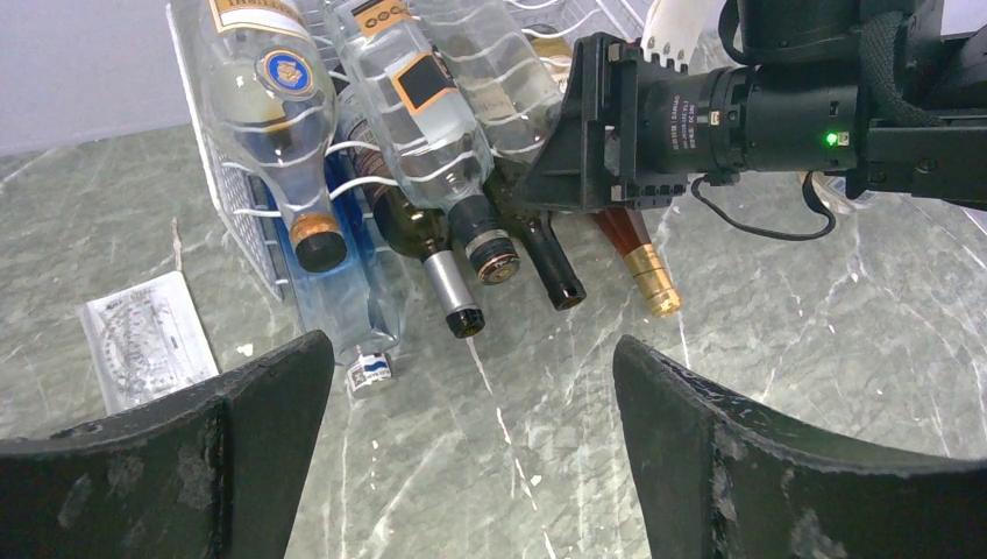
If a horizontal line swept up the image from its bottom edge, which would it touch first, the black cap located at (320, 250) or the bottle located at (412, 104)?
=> The black cap
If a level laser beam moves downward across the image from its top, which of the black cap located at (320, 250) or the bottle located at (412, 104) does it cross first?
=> The bottle
